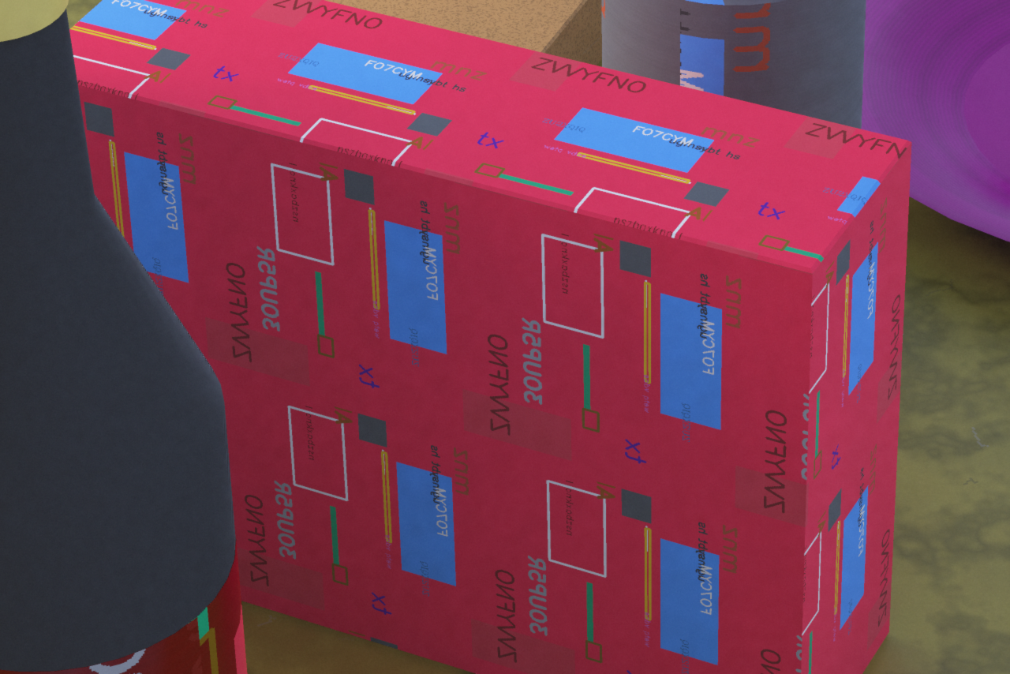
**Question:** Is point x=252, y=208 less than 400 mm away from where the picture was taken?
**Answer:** No.

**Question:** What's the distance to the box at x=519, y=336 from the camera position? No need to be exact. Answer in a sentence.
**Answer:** Measured from the camera, the box at x=519, y=336 is 922 mm away.

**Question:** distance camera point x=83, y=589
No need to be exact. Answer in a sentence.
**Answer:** The camera is separated from point x=83, y=589 by 758 mm.

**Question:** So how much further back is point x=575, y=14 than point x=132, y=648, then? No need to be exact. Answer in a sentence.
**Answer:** The camera's distance to point x=575, y=14 is greater than its distance to point x=132, y=648 by 438 mm.

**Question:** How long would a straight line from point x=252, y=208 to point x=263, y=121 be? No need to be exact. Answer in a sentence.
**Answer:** The estimated distance from point x=263, y=121 to point x=252, y=208 is 25 mm.

